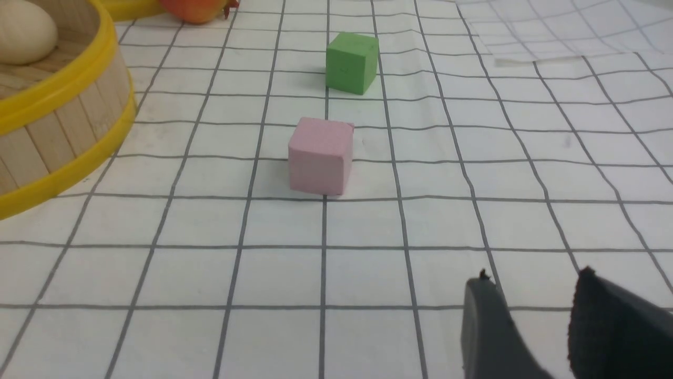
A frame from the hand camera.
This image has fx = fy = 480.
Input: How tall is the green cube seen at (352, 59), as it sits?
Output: 3.3 cm
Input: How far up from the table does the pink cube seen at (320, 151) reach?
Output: 3.2 cm
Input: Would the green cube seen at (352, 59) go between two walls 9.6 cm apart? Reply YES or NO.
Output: YES
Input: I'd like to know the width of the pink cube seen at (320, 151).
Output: 3.9 cm
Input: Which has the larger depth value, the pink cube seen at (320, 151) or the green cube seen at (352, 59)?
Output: The green cube
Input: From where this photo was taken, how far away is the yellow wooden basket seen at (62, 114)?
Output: 28.2 cm
